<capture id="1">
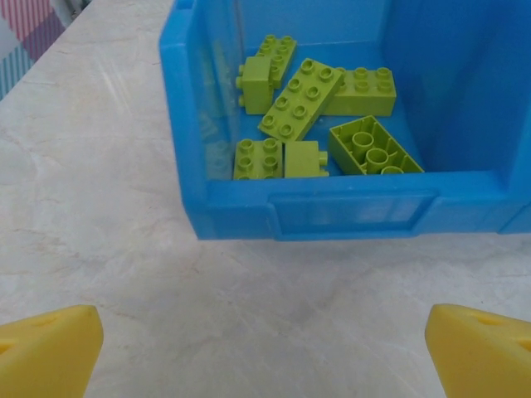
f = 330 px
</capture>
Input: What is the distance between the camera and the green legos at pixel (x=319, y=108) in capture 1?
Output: 22.6 cm from the camera.
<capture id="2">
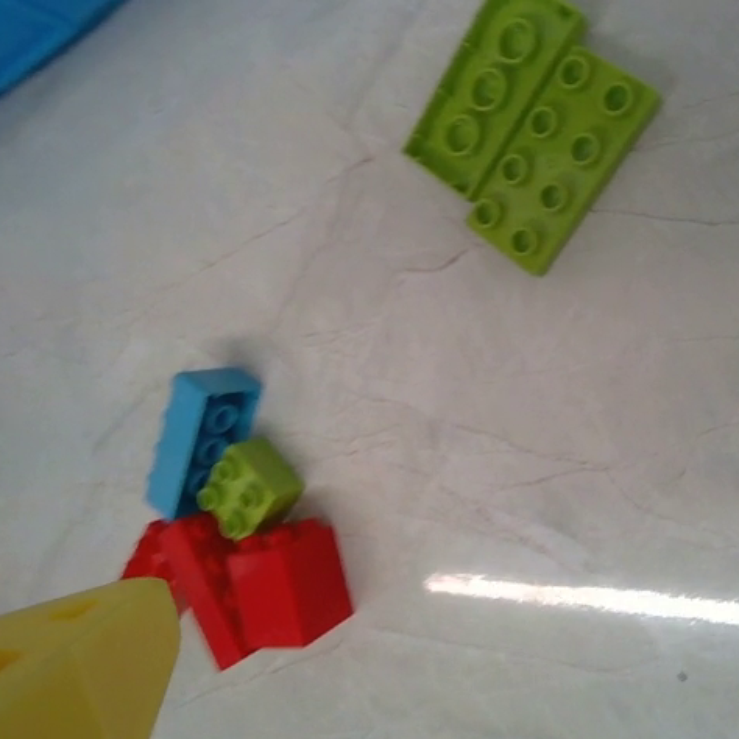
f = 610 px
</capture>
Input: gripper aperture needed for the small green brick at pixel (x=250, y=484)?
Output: 3.8 cm wide.
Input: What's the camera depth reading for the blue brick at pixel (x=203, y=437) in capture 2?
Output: Looks like 25.9 cm.
